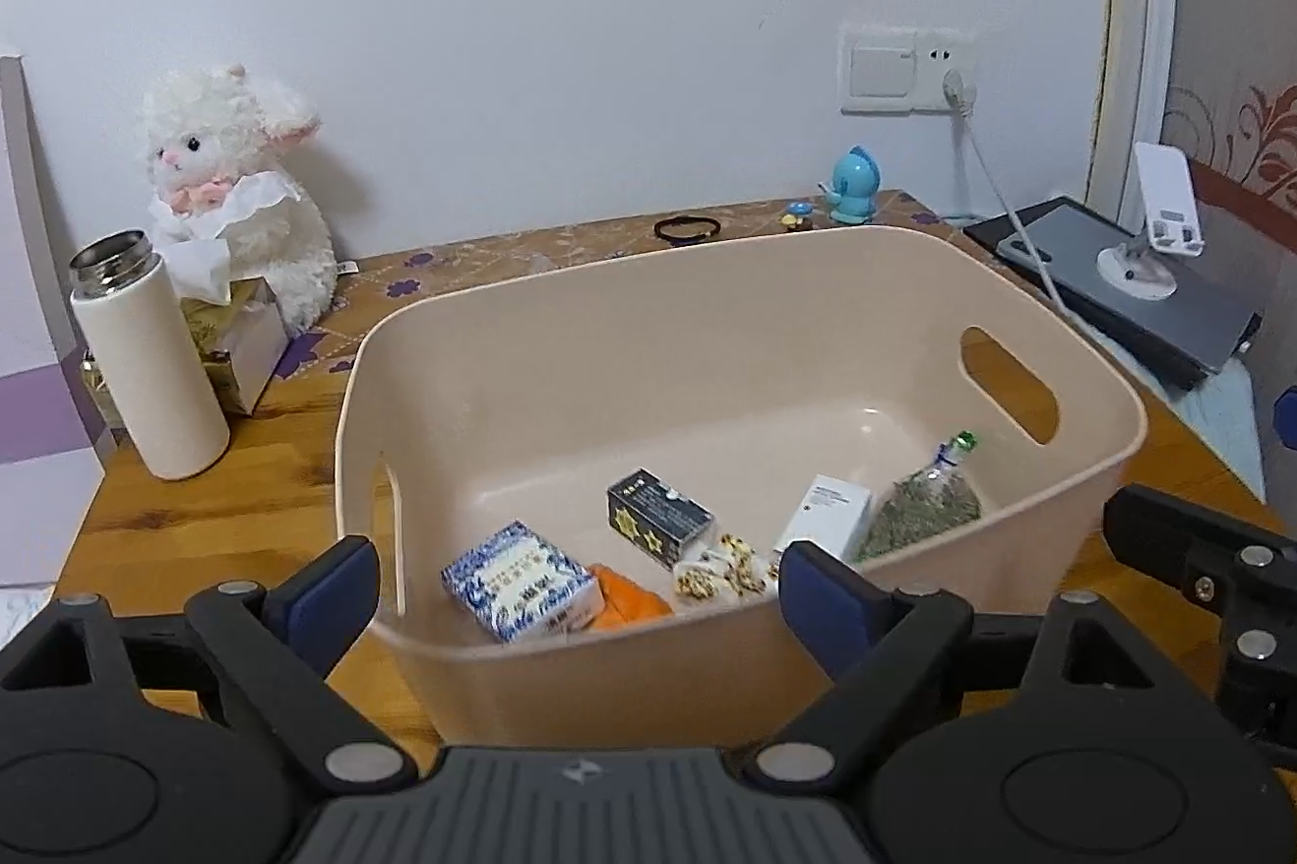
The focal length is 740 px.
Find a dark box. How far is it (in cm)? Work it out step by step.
Pixel: (660, 515)
Edge pixels: (637, 548), (677, 490)
Size in the image = √((677 - 637)² + (548 - 490)²) = 70 px
Physical size ≈ 3.3 cm
Depth = focal length · physical size / size in the image = 740 · 3.3 / 70 = 34.9 cm
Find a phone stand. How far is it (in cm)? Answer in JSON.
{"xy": [1153, 281], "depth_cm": 58.1}
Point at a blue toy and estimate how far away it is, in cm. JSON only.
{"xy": [855, 186], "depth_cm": 62.6}
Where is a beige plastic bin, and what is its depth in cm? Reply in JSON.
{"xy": [1075, 360], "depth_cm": 26.2}
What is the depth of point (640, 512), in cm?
33.5
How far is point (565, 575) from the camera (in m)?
0.296
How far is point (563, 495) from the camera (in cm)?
38.0
